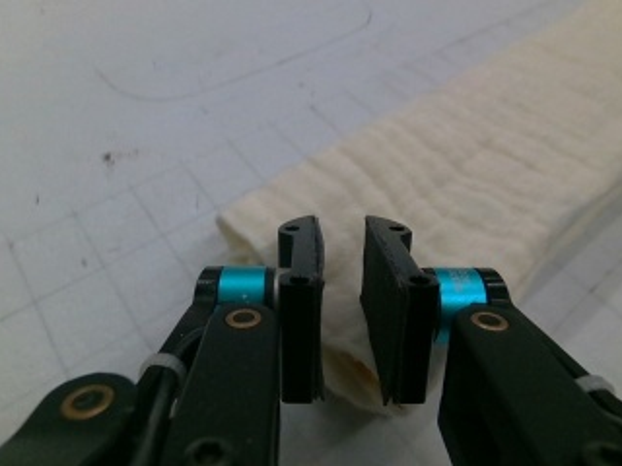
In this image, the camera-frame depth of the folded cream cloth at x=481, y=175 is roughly 132 mm.
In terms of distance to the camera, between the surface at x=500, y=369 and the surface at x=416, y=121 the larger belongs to the surface at x=416, y=121.
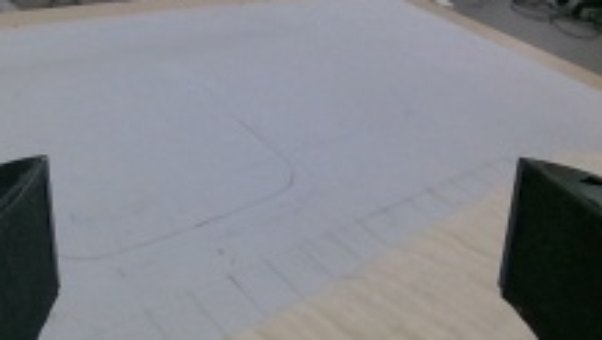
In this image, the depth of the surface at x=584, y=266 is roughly 86 mm.
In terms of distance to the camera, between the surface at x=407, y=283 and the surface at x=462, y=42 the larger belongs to the surface at x=462, y=42.
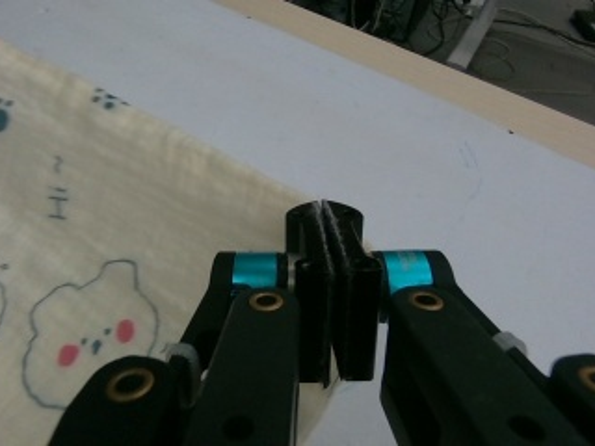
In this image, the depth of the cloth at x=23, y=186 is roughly 161 mm.
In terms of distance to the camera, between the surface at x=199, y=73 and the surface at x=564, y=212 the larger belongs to the surface at x=199, y=73.
